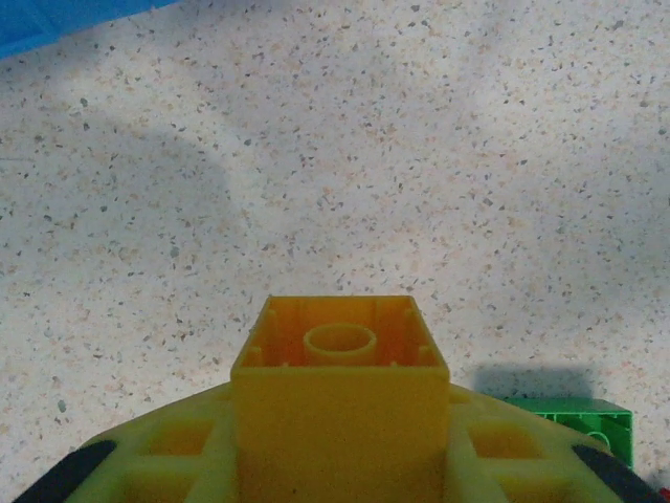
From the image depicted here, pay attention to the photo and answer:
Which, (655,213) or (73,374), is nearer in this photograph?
(73,374)

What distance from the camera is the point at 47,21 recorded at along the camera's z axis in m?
0.163

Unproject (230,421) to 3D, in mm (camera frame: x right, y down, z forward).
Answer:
(-18, 29, 70)

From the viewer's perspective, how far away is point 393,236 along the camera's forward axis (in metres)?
0.199

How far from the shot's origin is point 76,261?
0.188 meters

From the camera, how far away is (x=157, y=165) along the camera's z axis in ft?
0.634

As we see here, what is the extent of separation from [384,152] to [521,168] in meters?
0.070

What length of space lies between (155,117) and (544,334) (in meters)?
0.217

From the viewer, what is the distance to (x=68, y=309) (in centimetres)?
18.6

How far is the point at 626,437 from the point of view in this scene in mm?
178

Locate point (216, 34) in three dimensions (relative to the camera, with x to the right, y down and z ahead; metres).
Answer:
(-0.058, -0.107, 0.199)

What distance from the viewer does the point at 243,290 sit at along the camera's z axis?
7.57 inches

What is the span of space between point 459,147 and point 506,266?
6.4cm

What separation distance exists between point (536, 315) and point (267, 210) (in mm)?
142

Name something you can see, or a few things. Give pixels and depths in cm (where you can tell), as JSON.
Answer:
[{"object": "green lego", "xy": [571, 421]}, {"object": "orange-yellow lego", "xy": [340, 383], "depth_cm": 5.6}]

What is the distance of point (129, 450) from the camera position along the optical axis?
6.1 cm

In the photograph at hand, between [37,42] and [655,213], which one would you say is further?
[655,213]

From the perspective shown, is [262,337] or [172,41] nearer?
[262,337]
